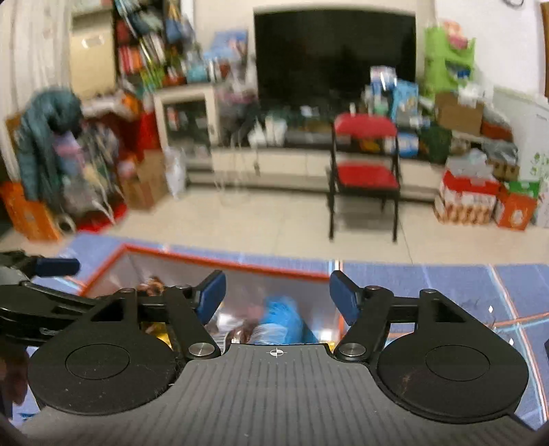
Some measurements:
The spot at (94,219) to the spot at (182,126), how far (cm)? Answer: around 87.1 centimeters
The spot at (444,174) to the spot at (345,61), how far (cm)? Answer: around 88.6 centimeters
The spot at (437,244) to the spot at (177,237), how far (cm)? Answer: around 127.0 centimeters
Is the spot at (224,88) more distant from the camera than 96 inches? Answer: no
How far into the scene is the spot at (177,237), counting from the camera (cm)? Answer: around 119.6 centimeters
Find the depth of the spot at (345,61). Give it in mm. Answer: around 1329 millimeters
